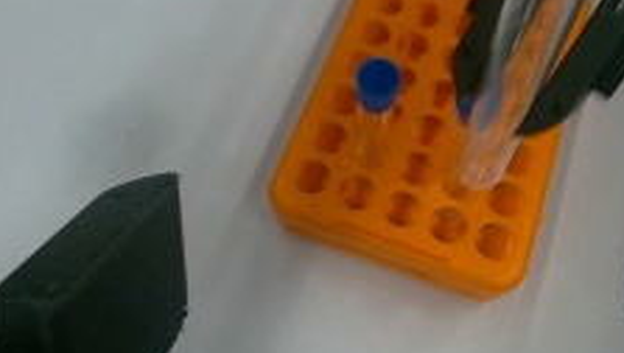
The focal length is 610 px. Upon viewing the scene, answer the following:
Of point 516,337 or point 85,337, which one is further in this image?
point 516,337

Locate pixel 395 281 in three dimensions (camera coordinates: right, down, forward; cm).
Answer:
(4.4, 5.5, 31.8)

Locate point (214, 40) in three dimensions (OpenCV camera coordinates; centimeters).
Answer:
(-6.0, -8.4, 37.9)

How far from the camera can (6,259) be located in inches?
12.81

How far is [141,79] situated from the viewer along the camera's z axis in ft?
1.206

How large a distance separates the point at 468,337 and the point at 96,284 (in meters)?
0.265

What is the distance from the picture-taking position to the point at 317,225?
0.287m

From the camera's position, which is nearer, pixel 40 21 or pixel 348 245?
pixel 348 245

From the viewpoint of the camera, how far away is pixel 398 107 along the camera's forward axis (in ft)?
1.002

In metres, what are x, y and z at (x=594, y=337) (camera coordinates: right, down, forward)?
(0.146, 0.083, 0.304)

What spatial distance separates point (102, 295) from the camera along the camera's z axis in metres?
0.073

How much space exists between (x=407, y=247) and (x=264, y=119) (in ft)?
0.416

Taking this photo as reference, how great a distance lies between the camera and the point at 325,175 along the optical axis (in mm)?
294

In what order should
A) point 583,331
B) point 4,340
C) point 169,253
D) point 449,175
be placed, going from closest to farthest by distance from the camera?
point 4,340 < point 169,253 < point 449,175 < point 583,331

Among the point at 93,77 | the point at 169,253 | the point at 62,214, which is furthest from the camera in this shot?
the point at 93,77

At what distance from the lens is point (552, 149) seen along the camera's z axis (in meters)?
0.293

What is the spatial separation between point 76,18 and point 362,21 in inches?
7.21

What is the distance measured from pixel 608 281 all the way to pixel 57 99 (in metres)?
0.326

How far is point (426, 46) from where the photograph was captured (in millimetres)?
320

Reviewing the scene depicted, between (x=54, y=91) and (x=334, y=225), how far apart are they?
0.196 m

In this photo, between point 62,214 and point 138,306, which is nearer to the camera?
point 138,306

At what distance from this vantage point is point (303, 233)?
0.315m

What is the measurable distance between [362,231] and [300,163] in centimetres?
4.4
